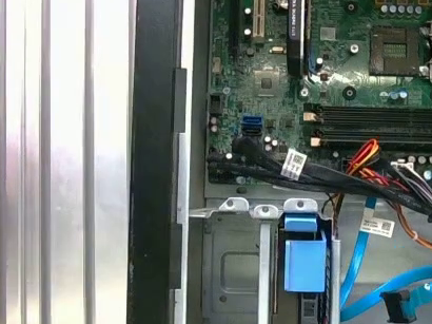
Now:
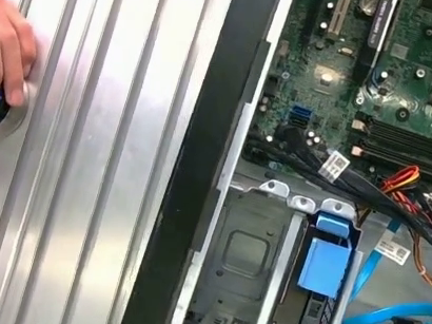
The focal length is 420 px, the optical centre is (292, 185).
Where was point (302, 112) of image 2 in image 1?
[253, 120]
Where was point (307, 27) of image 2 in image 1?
[232, 39]
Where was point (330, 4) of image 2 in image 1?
[247, 10]
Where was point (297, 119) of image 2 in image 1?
[250, 129]
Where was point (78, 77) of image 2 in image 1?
[30, 154]
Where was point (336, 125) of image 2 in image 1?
[289, 122]
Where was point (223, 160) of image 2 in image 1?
[176, 195]
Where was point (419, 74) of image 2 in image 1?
[354, 49]
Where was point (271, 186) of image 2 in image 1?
[230, 204]
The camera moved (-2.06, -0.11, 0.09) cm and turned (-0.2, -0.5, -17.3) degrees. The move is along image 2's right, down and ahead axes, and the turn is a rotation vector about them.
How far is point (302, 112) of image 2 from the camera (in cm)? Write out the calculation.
Same point in image 1: (253, 120)
Lens distortion: small
Corrected for the turn = (253, 120) rotated by (0.2, 0.5, 17.3) degrees = (278, 110)
Disparity in x = 278 - 302 = -24 px
Pixels from centre = 278 - 292 = -14 px
Depth = (focal length * move right - pixels from centre * move ahead) / disparity = (420 * (-2.06) - (-14) * 0.09) / (-24) = (-865.2 - (-1.26)) / (-24) = -863.94 / (-24) = 36.0 cm
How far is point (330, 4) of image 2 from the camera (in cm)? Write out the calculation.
Same point in image 1: (247, 10)
Lens distortion: small
Corrected for the turn = (247, 10) rotated by (0.2, 0.5, 17.3) degrees = (305, 3)
Disparity in x = 305 - 330 = -25 px
Pixels from centre = 305 - 292 = 13 px
Depth = (focal length * move right - pixels from centre * move ahead) / disparity = (420 * (-2.06) - 13 * 0.09) / (-25) = (-865.2 - 1.17) / (-25) = -866.37 / (-25) = 34.7 cm
